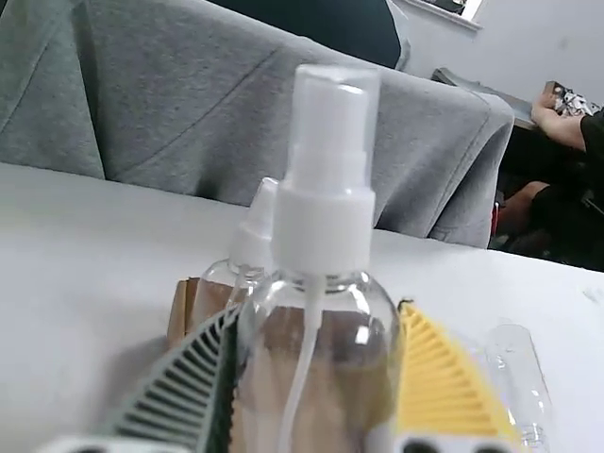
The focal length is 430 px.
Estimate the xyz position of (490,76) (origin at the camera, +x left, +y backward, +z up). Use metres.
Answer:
(-1.158, -2.652, 0.933)

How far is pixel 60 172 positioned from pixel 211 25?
21.1 cm

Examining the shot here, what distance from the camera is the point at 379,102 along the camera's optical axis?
0.416 meters

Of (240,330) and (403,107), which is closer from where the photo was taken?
(240,330)

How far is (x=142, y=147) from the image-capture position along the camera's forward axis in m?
0.418

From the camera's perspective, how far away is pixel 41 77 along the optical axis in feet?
1.192

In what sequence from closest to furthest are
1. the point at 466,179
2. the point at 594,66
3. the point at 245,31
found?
the point at 245,31 → the point at 466,179 → the point at 594,66

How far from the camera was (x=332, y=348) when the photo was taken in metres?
0.094

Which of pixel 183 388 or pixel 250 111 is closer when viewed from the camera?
pixel 183 388

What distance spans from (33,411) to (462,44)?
283.0 centimetres

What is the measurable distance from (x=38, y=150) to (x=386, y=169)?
350mm

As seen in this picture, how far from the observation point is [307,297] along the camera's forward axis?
0.094 metres

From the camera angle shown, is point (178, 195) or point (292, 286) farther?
point (178, 195)

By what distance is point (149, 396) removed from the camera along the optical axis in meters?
0.086

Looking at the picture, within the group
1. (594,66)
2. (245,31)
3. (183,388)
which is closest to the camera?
(183,388)

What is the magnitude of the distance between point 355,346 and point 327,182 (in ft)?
0.122

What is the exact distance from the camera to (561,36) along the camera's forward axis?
2.560 metres

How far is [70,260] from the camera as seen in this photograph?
33.7cm

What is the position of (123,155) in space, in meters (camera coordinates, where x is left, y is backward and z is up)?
(0.178, -0.423, 0.072)

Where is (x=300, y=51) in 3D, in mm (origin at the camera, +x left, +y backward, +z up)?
(2, -371, 153)

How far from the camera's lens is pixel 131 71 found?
14.61 inches

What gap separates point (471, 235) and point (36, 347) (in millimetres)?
476

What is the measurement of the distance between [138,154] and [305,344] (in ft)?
1.248
